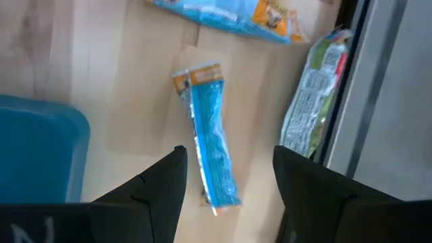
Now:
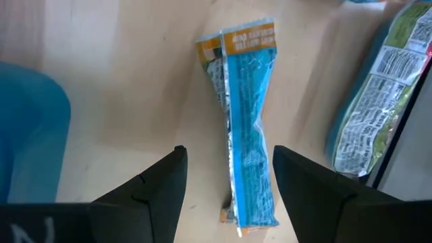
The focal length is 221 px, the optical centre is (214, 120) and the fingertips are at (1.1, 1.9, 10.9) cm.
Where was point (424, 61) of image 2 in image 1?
[334, 78]
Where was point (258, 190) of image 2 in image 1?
[221, 177]
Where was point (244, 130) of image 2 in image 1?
[205, 136]
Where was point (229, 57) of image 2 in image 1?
[193, 87]
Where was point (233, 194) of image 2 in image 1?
[203, 181]
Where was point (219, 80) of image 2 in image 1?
[188, 103]
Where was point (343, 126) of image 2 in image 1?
[285, 129]
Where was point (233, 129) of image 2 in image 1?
[198, 135]
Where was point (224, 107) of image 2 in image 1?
[191, 121]
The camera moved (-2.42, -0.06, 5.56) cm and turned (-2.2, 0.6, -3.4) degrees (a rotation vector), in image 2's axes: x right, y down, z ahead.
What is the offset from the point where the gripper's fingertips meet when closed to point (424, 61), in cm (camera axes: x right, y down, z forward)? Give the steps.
Same point in image 1: (334, 78)
Lens distortion: small
Without the rotation = (334, 78) rotated by (2.2, -0.6, 3.4) degrees = (334, 77)
Disparity in x = 334 - 424 = -90 px
Pixels from centre = 334 - 214 = 120 px
Depth = (focal length * move right - pixels from centre * move ahead) / disparity = (221 * (-2.42) - 120 * 5.56) / (-90) = (-534.82 - 667.2) / (-90) = -1202.02 / (-90) = 13.4 cm
Right of the camera: about 12.9 cm
Down from the camera: about -3.6 cm
Offset = (right, down, depth) - fingertips = (12.9, -3.6, 13.4) - (1.1, 1.9, 10.9) = (11.8, -5.5, 2.5) cm
If I closed now, would that point be between the fingertips? no
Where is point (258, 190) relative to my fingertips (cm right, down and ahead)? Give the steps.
Same point in image 1: (221, 177)
Lens distortion: small
Without the rotation = (221, 177) rotated by (2.2, -0.6, 3.4) degrees = (216, 168)
Disparity in x = 216 - 258 = -42 px
Pixels from centre = 216 - 214 = 2 px
Depth = (focal length * move right - pixels from centre * move ahead) / disparity = (221 * (-2.42) - 2 * 5.56) / (-42) = (-534.82 - 11.12) / (-42) = -545.94 / (-42) = 13.0 cm
Right of the camera = (x - centre x) * depth / focal length = (258 - 214) * 13.0 / 221 = 2.6 cm
Down from the camera = (y - centre y) * depth / focal length = (190 - 120) * 13.0 / 221 = 4.1 cm
Offset = (right, down, depth) - fingertips = (2.6, 4.1, 13.0) - (1.1, 1.9, 10.9) = (1.5, 2.2, 2.1) cm
If I closed now, would that point be between the fingertips? no
